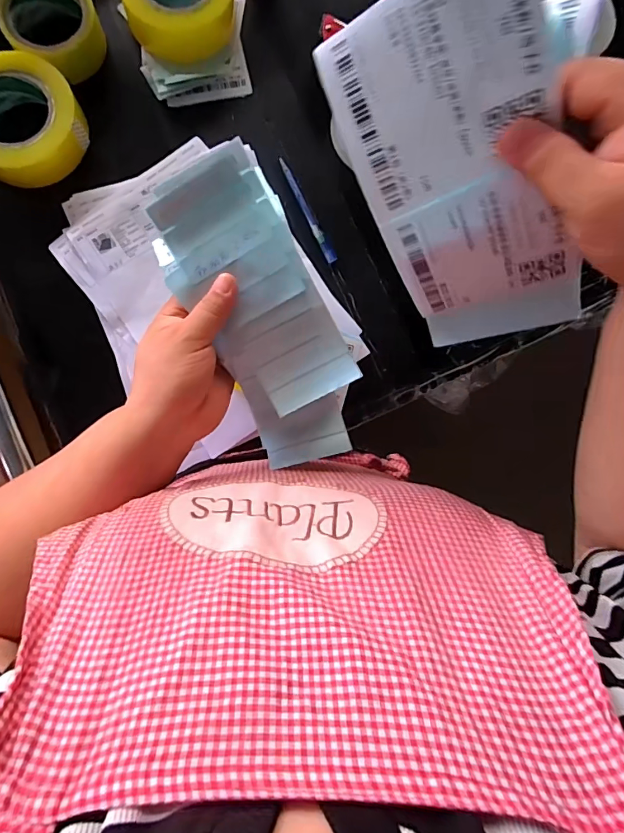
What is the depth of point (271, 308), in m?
0.319
